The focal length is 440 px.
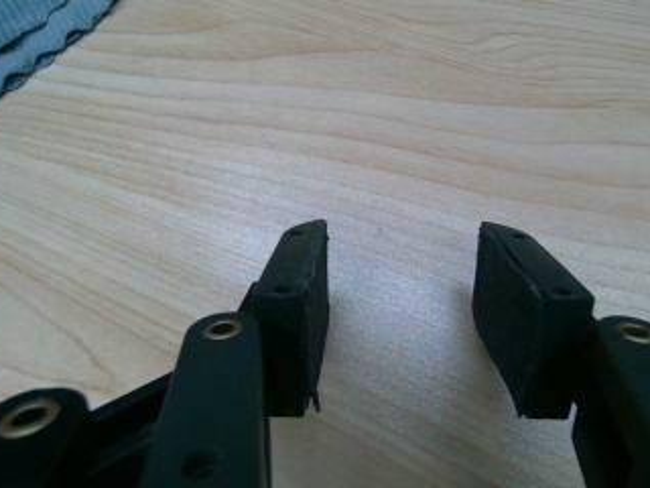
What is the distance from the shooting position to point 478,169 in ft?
0.419

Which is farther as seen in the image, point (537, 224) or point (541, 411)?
point (537, 224)

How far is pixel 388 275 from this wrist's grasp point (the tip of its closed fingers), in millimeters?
4

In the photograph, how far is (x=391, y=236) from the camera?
11.9 centimetres

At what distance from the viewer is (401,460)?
9.1 cm

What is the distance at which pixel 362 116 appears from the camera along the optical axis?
5.64 inches

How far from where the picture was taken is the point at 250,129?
0.476ft

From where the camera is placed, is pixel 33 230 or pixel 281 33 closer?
pixel 33 230

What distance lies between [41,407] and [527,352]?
69 mm

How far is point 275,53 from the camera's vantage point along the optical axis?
6.45 inches

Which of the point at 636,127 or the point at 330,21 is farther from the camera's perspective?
the point at 330,21

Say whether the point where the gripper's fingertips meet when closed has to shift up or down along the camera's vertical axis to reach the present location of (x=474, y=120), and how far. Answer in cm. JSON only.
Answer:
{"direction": "up", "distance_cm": 4.6}

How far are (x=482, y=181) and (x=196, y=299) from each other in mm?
85

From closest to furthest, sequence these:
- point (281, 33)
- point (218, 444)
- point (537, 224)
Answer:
point (218, 444) → point (537, 224) → point (281, 33)

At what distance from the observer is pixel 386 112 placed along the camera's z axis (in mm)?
143

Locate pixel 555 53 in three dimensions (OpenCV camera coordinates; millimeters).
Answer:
(83, -69, 151)

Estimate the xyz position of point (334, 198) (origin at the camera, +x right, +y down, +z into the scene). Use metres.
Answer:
(0.003, -0.013, 0.128)

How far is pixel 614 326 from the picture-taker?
0.063 meters

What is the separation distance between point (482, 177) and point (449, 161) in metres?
0.011

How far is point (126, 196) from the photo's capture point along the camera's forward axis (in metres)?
0.136

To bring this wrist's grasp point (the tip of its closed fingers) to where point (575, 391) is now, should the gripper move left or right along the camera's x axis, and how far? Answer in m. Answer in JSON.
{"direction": "right", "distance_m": 0.021}

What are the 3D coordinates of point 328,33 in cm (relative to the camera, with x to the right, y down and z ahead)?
(0.1, -8.0, 16.7)

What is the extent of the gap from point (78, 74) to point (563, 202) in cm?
17.1

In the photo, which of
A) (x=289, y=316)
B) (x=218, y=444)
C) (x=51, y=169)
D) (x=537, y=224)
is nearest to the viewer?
(x=218, y=444)

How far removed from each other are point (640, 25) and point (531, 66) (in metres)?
0.051

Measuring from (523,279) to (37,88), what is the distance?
17.5 centimetres

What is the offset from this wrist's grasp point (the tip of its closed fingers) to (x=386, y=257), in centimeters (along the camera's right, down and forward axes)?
(-0.3, -0.3, 0.5)
